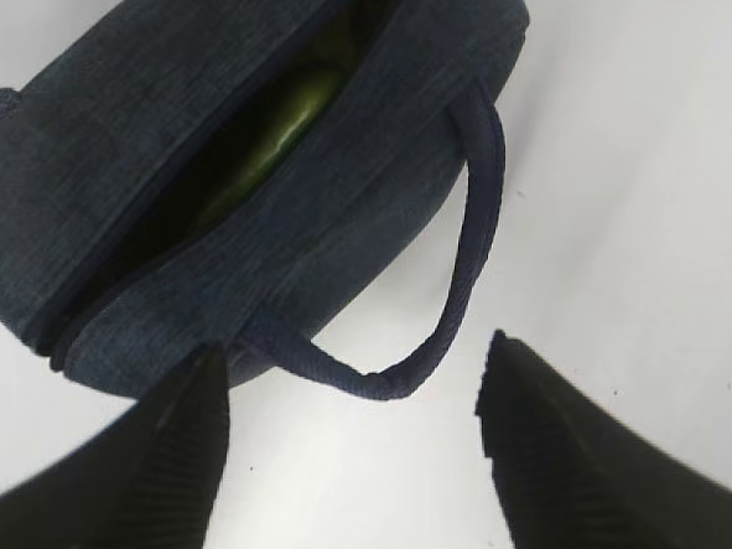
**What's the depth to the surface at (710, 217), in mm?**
380 millimetres

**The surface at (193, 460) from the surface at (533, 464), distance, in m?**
0.05 metres

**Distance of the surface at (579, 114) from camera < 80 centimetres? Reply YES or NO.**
YES

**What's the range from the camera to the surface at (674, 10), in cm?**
39 centimetres

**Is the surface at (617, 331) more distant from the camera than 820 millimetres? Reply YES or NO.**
NO

